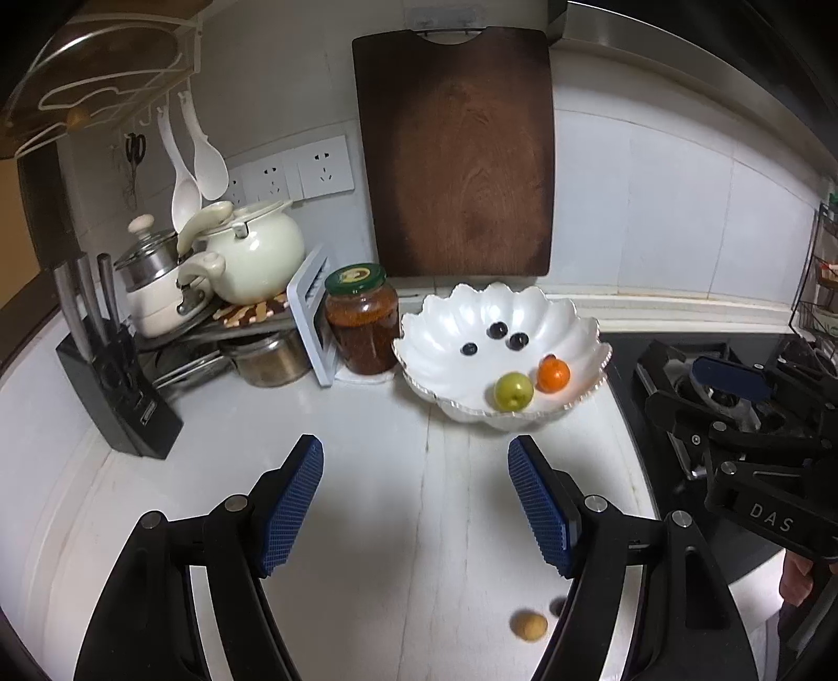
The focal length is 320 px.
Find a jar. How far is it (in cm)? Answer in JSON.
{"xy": [362, 306], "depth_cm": 40.1}
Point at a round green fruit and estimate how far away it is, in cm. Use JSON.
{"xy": [513, 388], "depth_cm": 35.3}
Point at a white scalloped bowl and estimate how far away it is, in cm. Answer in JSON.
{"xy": [440, 374], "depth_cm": 44.2}
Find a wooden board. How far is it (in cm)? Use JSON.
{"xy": [455, 121], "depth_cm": 34.4}
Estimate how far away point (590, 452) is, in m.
0.32
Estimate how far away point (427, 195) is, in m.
0.41
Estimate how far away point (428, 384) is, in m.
0.41
